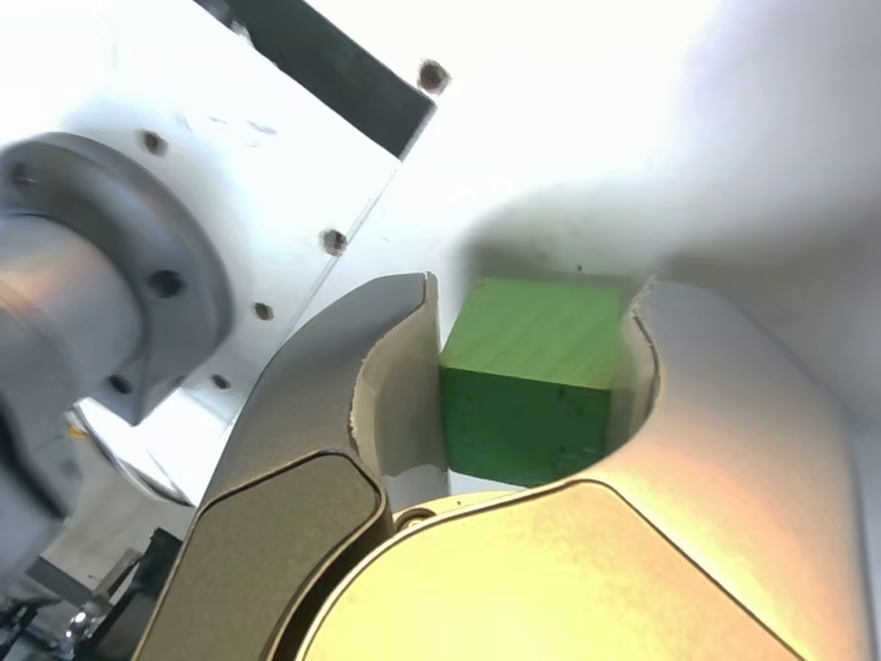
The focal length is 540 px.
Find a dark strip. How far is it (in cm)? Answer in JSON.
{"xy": [344, 76], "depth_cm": 14.8}
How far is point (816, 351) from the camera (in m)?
0.152
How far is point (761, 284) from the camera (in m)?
0.146
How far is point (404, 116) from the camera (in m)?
0.150
